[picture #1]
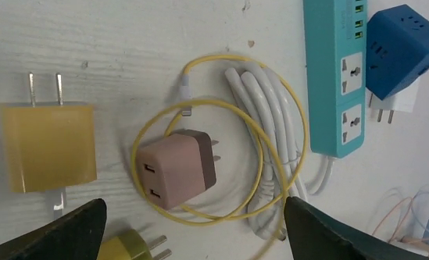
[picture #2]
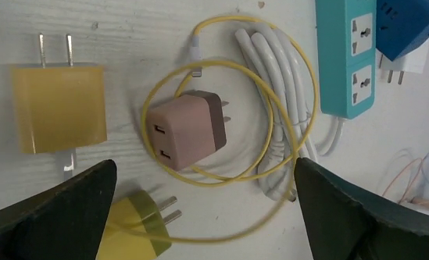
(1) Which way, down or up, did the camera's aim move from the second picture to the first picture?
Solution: up
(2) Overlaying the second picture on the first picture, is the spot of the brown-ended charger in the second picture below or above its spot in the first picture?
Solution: above
